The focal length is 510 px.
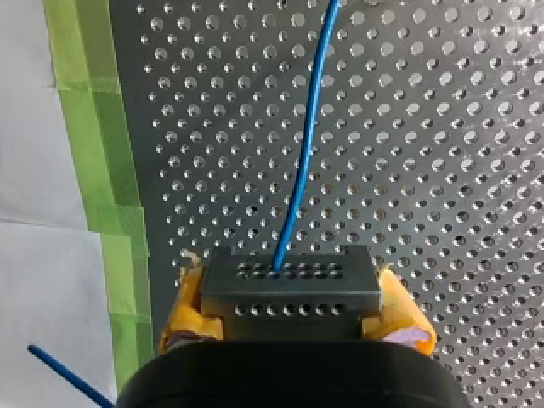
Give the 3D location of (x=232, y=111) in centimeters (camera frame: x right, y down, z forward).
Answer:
(-3.0, -6.8, 38.1)

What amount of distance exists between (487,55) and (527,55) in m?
0.025

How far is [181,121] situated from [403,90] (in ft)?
0.540

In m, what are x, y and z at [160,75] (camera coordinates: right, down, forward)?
(-0.082, -0.094, 0.381)

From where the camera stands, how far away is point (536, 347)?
410 millimetres

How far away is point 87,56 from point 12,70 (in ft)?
0.210

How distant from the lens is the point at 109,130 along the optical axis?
0.403m

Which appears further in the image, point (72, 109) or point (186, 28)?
point (72, 109)

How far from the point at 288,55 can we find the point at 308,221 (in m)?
0.127

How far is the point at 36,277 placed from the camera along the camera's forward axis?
0.477 m

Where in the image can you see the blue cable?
(308, 128)

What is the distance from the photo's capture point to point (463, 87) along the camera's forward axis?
0.348 meters

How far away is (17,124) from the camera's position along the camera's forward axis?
0.416 meters

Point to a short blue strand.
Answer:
(63, 371)

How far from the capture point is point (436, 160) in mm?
369

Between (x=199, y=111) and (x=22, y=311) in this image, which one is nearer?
(x=199, y=111)

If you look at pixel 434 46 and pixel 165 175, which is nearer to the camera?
pixel 434 46

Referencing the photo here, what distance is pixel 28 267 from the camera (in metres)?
0.474

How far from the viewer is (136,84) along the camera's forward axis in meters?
0.386
